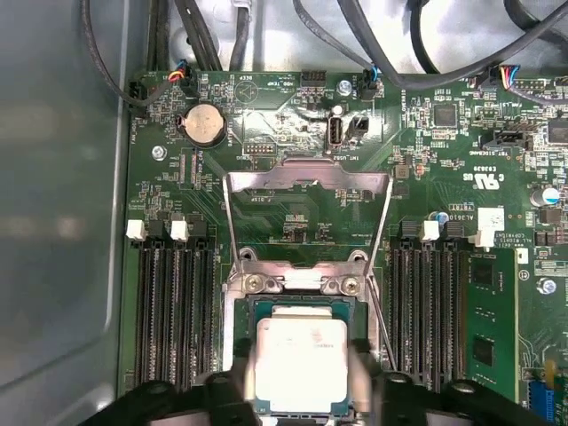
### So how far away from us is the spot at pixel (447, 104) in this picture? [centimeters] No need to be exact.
About 18 centimeters.

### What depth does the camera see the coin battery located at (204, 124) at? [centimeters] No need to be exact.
Looks like 17 centimeters.

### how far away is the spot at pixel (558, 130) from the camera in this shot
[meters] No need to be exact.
It's about 0.18 meters away.

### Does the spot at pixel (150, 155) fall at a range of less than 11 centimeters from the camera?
no

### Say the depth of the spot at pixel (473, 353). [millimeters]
It's about 158 millimeters away.

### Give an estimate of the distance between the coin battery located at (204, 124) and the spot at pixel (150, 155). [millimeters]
Around 33 millimeters.

